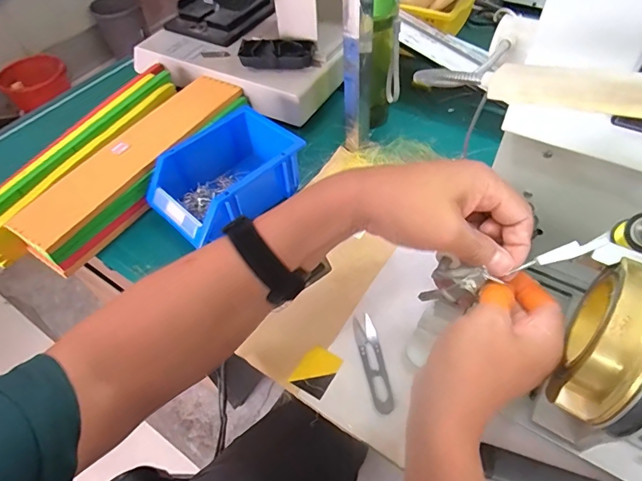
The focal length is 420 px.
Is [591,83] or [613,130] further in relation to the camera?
[613,130]

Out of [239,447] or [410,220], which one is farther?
[239,447]

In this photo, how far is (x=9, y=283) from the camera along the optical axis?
1596 mm

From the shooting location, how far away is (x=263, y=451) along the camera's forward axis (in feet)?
1.904

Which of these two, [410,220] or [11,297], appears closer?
[410,220]

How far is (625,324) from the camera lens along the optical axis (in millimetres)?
241

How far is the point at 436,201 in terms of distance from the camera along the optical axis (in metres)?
0.287

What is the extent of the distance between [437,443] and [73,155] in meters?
0.583

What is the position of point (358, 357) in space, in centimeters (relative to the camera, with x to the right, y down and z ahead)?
(3.9, 12.1, 43.1)

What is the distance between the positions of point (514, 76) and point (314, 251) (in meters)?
0.173

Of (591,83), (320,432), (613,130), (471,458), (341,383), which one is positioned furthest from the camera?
(320,432)

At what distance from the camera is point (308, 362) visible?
1.411 ft

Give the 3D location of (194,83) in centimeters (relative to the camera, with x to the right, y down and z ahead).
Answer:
(-21.0, -26.0, 69.2)

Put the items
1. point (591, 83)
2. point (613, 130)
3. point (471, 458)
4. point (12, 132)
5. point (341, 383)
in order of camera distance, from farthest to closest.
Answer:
point (12, 132) > point (341, 383) > point (613, 130) > point (471, 458) > point (591, 83)

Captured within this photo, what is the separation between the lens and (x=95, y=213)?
1.726ft

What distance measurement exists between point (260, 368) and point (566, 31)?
38.3cm

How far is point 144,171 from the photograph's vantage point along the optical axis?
55.7cm

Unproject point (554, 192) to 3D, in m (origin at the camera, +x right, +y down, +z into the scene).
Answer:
(0.221, -0.046, 0.394)

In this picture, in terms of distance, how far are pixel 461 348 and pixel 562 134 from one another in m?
0.177

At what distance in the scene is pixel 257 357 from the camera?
43.5 centimetres

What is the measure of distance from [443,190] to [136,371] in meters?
0.249

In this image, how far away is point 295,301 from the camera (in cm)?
47.7
